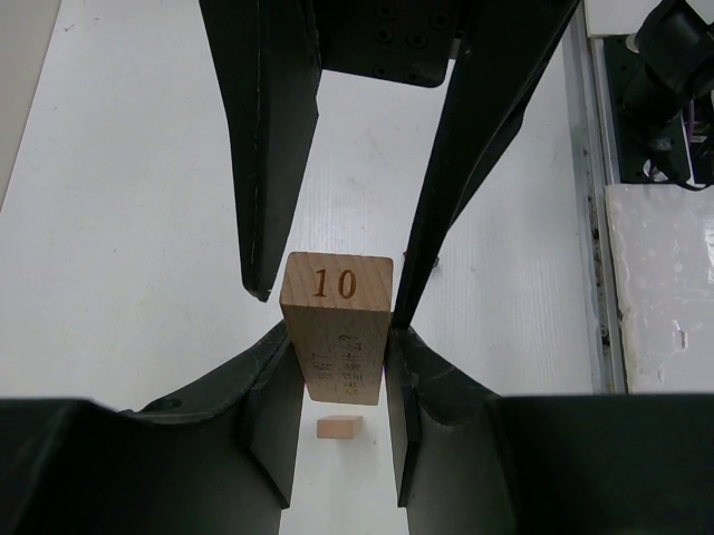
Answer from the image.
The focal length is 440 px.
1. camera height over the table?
46.3 centimeters.
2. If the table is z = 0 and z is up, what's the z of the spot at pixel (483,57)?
39.4 centimeters.
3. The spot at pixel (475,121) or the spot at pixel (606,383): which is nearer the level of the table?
The spot at pixel (606,383).
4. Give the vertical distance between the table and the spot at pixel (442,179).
37.7 centimeters.
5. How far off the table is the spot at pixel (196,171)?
0.0 centimeters.
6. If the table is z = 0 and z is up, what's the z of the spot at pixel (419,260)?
36.4 centimeters.
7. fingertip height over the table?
31.6 centimeters.
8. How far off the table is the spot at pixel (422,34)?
36.3 centimeters.
